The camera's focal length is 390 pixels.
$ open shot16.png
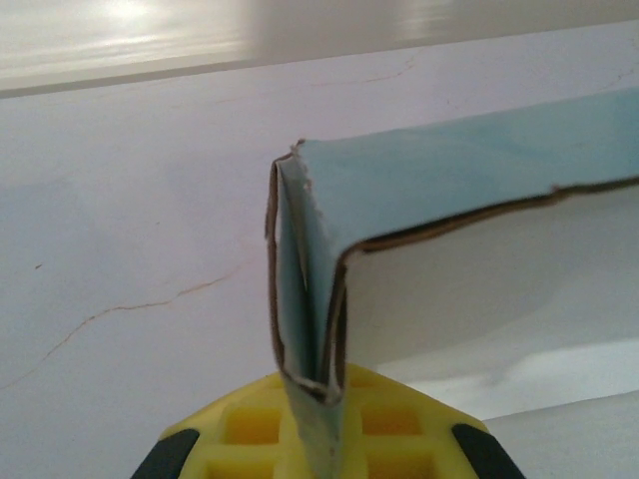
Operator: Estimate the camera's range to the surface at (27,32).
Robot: 38.6 cm
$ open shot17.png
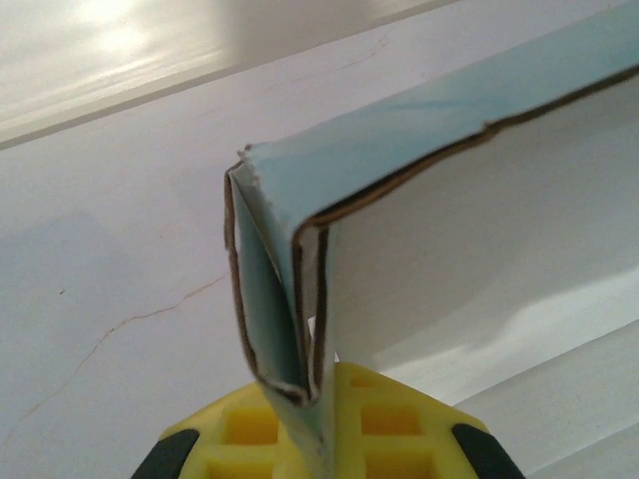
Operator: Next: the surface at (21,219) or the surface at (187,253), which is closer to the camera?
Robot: The surface at (187,253)
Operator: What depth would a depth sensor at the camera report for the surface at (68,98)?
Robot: 43.5 cm
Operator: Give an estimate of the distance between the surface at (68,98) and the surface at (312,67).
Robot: 27.8 cm
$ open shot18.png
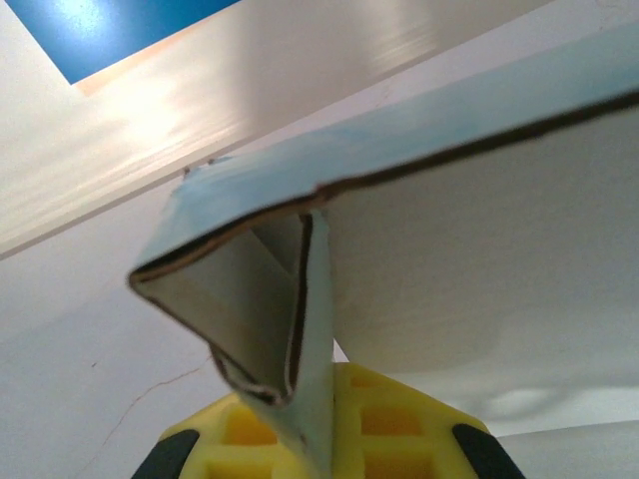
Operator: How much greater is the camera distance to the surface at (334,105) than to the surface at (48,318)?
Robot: 11.3 cm
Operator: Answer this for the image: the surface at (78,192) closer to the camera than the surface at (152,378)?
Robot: Nope
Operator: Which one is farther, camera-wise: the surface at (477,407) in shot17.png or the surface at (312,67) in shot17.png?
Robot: The surface at (312,67) in shot17.png
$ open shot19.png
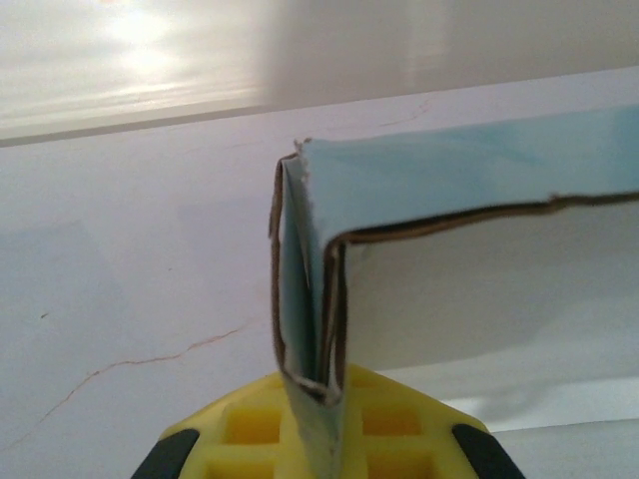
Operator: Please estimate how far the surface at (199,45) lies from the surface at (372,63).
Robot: 18.3 cm
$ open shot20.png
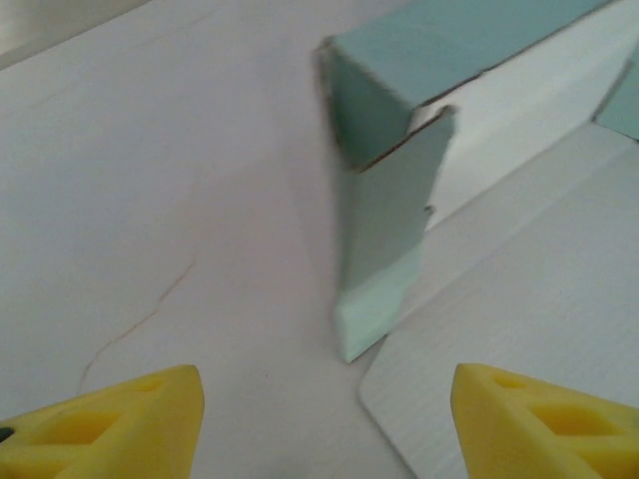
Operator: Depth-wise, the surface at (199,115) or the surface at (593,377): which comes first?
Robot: The surface at (593,377)
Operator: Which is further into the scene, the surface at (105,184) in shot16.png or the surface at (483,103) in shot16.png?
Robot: The surface at (483,103) in shot16.png
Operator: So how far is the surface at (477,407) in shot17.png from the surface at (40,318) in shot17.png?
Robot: 24.8 cm
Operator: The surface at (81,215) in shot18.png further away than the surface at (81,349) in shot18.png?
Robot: Yep
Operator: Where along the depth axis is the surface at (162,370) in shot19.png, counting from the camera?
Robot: 18.1 cm
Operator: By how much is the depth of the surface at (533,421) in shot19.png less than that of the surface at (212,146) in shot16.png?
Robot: 15.8 cm
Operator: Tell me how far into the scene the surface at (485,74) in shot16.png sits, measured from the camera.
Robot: 35.8 cm
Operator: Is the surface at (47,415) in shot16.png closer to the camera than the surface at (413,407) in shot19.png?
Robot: Nope
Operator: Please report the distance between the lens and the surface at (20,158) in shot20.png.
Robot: 27.0 cm
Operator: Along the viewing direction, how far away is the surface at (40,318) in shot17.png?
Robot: 23.8 cm
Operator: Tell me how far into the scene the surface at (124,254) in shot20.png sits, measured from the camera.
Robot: 21.8 cm
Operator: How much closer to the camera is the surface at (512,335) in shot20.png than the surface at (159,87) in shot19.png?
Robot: 24.0 cm
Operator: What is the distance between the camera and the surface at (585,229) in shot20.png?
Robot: 20.0 cm
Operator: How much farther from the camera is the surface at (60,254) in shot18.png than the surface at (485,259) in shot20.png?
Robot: 21.9 cm
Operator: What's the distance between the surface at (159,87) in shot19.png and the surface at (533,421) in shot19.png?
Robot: 43.4 cm
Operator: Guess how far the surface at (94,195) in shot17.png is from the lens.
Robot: 32.1 cm
